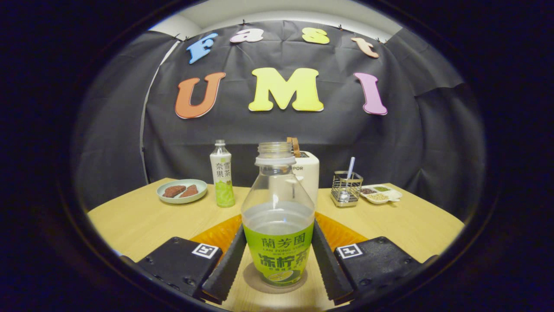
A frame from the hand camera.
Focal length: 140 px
How far from the camera would you say pixel (360, 248) is, in m? Roughly is fine.
Answer: 0.06
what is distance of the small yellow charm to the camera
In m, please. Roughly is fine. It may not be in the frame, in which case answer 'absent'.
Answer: absent
What depth would a depth sensor at the camera report for pixel (248, 234), in m? Roughly is fine.
Answer: 0.10
Less than 0.22 meters from the camera: is that where the uncapped bottle is? It may not be in the frame, in which case answer 'absent'.
Answer: yes
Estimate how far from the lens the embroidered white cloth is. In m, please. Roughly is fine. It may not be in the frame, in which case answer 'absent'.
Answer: absent
